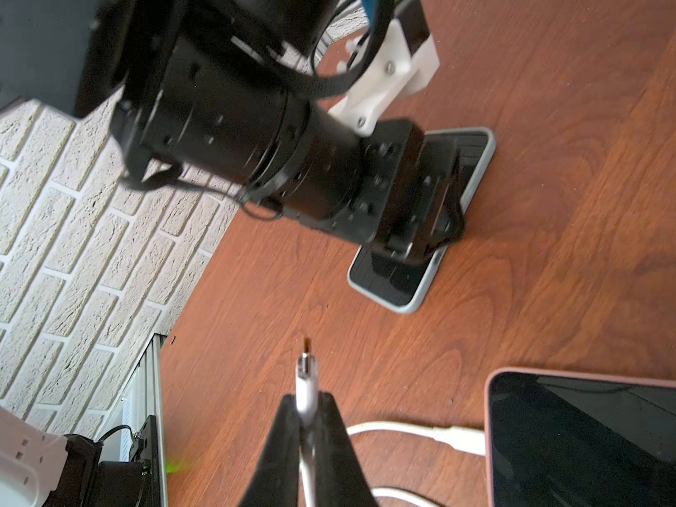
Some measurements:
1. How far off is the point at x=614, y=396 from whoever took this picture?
Looks like 13.9 cm.
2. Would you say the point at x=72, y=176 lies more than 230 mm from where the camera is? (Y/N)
Y
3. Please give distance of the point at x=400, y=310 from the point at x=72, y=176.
That's roughly 58.3 cm.
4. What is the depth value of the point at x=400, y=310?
Maybe 22.3 cm.
